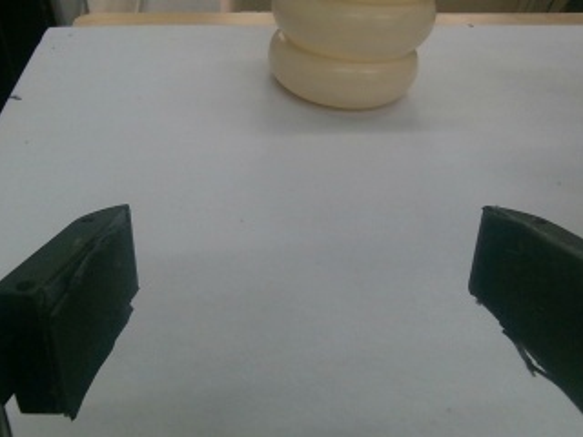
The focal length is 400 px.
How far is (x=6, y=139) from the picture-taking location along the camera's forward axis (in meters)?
0.210

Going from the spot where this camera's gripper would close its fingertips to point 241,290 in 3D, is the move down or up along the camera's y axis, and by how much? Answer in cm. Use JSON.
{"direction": "down", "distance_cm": 2.2}

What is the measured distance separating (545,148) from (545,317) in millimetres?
222

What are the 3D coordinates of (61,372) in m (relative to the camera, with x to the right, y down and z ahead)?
(-0.038, 0.026, 0.062)

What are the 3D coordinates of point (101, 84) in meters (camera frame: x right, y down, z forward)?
(-0.132, -0.093, 0.263)

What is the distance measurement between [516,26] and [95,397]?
48.6cm

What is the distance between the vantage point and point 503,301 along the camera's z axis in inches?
3.55

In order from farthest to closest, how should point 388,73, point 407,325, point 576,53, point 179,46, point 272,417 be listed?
point 576,53 → point 179,46 → point 388,73 → point 407,325 → point 272,417

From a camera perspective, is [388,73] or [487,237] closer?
[487,237]

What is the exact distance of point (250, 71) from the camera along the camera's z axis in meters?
0.297

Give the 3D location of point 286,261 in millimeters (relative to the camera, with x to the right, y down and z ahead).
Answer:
(-2, 19, 173)

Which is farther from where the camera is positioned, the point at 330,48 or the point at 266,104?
the point at 266,104

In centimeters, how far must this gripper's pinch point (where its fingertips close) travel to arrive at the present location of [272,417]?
5.8

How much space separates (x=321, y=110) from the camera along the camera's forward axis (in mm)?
267

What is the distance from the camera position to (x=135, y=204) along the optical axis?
0.187m

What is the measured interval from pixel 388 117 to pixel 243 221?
13.8cm

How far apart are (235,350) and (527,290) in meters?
0.094

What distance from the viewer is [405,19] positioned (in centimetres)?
22.6

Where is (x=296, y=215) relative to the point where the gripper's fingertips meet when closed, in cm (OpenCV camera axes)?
(0.1, -0.9, 8.0)

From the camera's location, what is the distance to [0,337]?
60 mm

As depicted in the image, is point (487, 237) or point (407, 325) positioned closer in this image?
point (487, 237)

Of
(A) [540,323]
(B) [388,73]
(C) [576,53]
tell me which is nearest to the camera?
(A) [540,323]

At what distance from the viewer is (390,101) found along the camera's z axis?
0.874 feet

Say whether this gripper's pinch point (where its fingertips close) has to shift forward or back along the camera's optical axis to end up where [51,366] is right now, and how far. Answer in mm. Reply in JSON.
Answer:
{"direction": "back", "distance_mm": 53}

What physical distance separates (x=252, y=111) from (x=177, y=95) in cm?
5.4

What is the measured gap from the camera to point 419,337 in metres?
0.154

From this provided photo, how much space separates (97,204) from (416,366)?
0.509 feet
